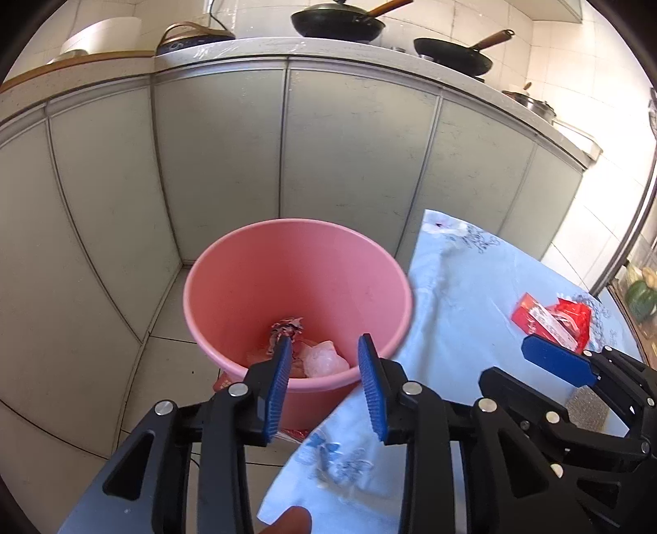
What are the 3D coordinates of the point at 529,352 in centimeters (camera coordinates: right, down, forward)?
(12.8, 4.7, 11.7)

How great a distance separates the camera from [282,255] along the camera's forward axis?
1.113 ft

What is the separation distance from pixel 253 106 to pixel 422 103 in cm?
43.4

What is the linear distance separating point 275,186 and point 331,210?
0.588 feet

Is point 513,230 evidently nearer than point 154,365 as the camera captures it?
No

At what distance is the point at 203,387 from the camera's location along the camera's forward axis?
22.55 inches

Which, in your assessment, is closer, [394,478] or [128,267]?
[394,478]

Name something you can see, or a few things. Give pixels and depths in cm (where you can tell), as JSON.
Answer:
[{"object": "red scrap", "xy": [221, 382]}, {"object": "crumpled foil wrapper", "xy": [287, 326], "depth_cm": 40.3}, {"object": "pink bin", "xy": [230, 255], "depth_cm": 28.6}, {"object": "torn red wrapper", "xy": [550, 321]}]

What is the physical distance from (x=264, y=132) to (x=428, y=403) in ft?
2.220

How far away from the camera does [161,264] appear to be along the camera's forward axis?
689 millimetres

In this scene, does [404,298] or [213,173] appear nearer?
[404,298]

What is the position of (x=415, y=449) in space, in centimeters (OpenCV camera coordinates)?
(2.3, 4.4, 5.1)

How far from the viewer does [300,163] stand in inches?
24.87

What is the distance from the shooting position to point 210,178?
63.8 cm

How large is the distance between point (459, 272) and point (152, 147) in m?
0.798

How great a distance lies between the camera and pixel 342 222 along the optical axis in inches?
30.24

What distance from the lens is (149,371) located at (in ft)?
1.827

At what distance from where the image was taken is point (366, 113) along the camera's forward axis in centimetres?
53.7
